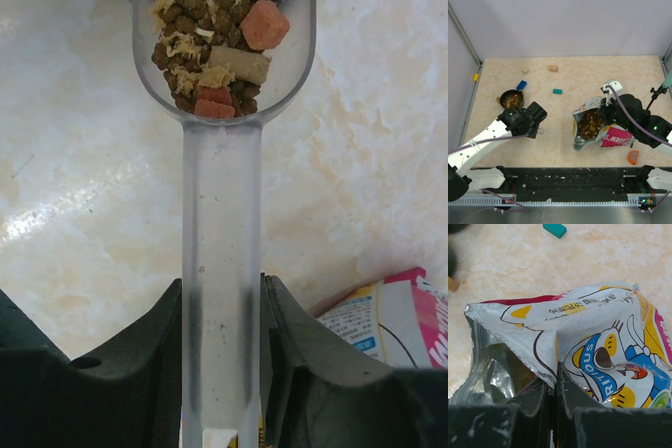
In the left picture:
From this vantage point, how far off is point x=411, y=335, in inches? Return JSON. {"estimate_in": 12.6}
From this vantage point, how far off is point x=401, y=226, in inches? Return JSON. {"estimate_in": 15.5}
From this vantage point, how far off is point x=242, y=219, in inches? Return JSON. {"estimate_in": 4.8}
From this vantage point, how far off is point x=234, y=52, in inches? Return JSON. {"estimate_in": 5.1}
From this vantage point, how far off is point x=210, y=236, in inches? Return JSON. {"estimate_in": 4.8}
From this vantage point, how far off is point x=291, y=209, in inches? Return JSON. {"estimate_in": 13.1}
